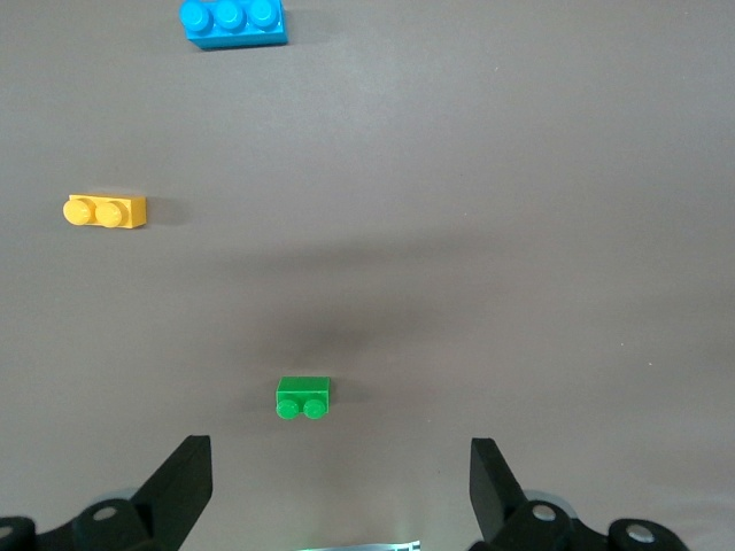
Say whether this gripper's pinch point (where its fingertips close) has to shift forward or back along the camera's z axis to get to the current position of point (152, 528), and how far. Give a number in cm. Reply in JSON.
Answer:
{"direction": "back", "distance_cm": 4.9}

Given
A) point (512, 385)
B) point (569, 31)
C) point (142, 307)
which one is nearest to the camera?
point (569, 31)

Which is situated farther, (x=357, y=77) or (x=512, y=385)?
(x=512, y=385)

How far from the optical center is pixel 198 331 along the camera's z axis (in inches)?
21.64

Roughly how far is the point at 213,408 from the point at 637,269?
0.573 meters

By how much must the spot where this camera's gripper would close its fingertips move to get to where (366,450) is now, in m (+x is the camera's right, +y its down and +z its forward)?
(0.005, 0.171, 0.444)

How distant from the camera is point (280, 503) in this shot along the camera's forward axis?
0.624 metres

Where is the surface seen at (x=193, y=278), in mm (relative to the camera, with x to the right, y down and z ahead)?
(-213, -3, 532)

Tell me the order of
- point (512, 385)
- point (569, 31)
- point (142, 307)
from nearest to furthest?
point (569, 31), point (142, 307), point (512, 385)

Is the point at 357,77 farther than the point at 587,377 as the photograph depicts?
No

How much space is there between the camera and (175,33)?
461mm

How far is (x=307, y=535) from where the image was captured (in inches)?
25.26

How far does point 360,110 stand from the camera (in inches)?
19.36

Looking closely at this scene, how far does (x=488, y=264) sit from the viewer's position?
0.547 m

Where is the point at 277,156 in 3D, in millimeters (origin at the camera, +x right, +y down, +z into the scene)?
(-106, -139, 500)

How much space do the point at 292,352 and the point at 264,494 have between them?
22.0 cm

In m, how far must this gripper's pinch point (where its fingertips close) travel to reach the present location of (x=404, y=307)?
0.396

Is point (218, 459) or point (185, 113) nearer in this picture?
point (185, 113)

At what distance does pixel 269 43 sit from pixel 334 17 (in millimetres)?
74

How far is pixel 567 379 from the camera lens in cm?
59.5

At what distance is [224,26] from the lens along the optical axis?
0.419 metres

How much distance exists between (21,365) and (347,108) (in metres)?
0.508

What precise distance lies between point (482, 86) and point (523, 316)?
0.281 metres

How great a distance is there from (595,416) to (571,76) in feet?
1.451

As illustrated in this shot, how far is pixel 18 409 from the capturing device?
56.4cm

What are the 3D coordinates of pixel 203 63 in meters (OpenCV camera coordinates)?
(-0.178, -0.231, 0.471)

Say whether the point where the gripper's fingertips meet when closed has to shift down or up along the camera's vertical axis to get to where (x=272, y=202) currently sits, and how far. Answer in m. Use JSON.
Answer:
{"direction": "up", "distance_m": 0.152}
